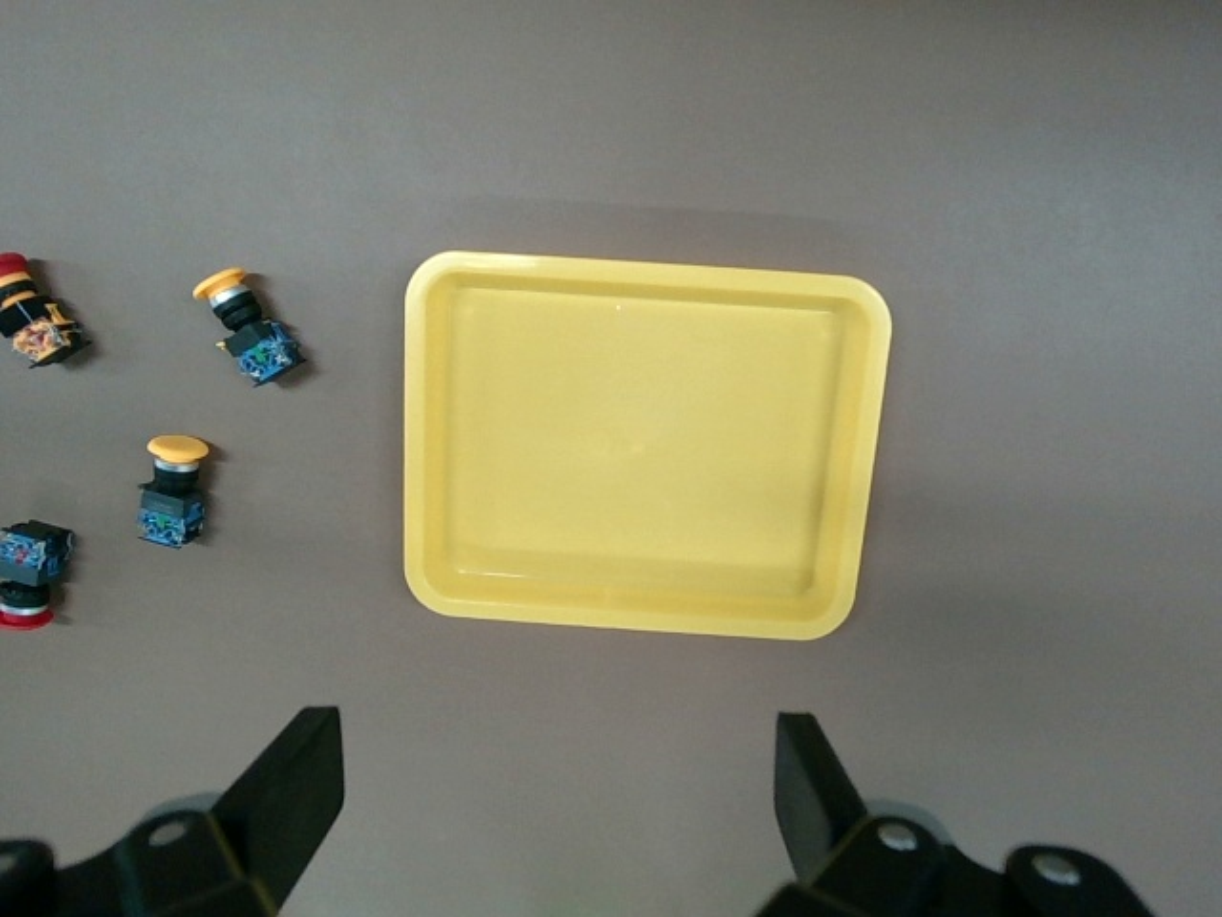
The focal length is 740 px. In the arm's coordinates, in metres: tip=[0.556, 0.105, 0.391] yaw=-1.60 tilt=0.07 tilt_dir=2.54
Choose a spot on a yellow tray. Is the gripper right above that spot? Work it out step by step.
Yellow tray: at (642, 438)
Going straight down, the gripper lands at: (616, 449)
Gap right in the image ~ 0.020 m
Gap up in the image ~ 0.009 m
Image right, in the arm's axes = (cos(yaw), sin(yaw)) = (cos(-1.60), sin(-1.60)) = (-0.029, -1.000)
Image up, in the arm's axes = (-sin(yaw), cos(yaw)) = (1.000, -0.029)
Move = gap right * image right + gap up * image up = 0.020 * (-0.029, -1.000) + 0.009 * (1.000, -0.029) = (0.008, -0.020) m
Target = tip + move = (0.556, 0.105) + (0.008, -0.020) = (0.564, 0.085) m
Distance to move = sqrt(0.008**2 + (-0.020)**2) = 0.022 m
Lined up (within 0.02 m)? 0.022 >= 0.02, so no
